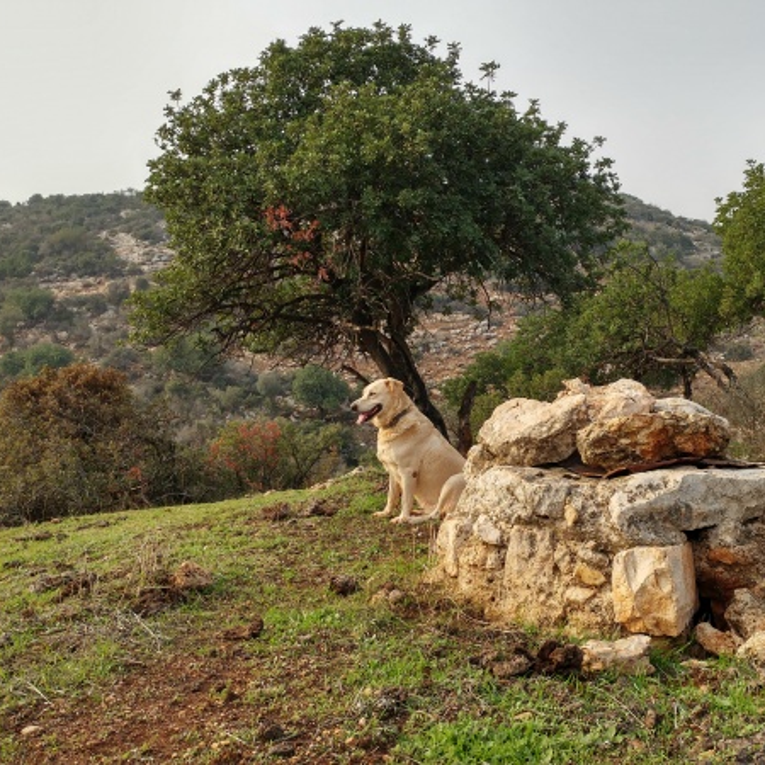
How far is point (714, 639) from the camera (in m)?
5.297
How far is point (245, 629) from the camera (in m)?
5.805
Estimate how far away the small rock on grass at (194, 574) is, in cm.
672.3
